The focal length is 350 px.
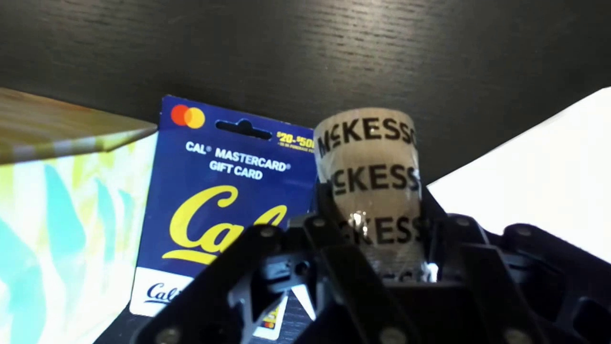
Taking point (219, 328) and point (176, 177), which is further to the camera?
point (176, 177)

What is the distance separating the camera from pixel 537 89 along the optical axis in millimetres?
211

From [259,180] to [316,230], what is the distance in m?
0.096

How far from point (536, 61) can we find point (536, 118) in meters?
0.034

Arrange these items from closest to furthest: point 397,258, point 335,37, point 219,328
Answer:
point 219,328
point 397,258
point 335,37

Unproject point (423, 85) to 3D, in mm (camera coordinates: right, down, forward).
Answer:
(68, -52, 208)

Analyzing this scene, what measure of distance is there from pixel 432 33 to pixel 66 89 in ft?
0.699

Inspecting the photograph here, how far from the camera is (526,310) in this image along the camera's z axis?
7.6 centimetres

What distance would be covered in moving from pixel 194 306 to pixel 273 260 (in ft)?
0.103

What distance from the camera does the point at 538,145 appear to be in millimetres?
217

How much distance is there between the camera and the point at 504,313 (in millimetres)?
75

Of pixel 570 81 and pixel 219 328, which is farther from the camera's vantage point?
pixel 570 81

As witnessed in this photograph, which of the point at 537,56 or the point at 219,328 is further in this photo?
the point at 537,56

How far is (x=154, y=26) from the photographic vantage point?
197mm

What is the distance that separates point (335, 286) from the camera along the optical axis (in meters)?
0.088

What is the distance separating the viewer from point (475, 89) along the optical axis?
0.209 metres

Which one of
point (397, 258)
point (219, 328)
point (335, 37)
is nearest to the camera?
point (219, 328)

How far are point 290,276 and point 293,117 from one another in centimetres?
11.2

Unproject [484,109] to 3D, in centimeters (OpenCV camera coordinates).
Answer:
(10.7, -3.8, 21.2)

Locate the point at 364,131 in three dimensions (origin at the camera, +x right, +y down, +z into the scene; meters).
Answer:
(0.024, -0.018, 0.149)

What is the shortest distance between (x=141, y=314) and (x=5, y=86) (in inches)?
6.15

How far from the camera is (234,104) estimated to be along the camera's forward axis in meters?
0.206

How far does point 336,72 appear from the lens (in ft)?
0.671
